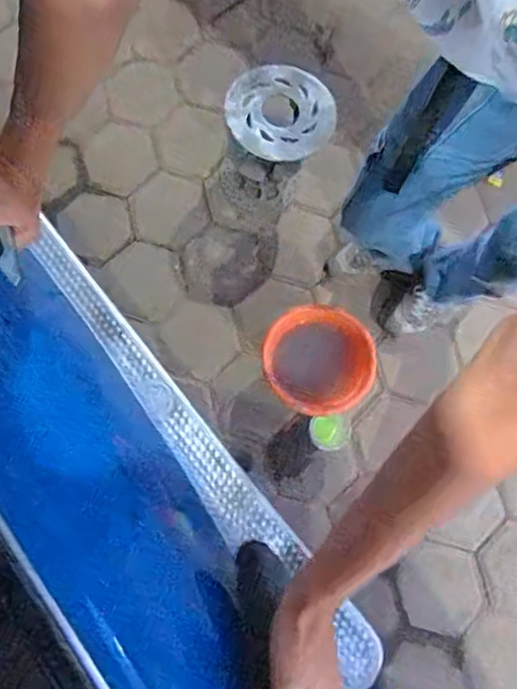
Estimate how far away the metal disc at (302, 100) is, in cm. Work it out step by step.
Edges: (223, 113), (337, 113)
Actual span ~ 24.7 cm
Span in the image = 337 - 223 = 114 px
Focal length ~ 530 px
Distance = focal length * actual span / span in the image = 530 * 24.7 / 114 = 114.8 cm
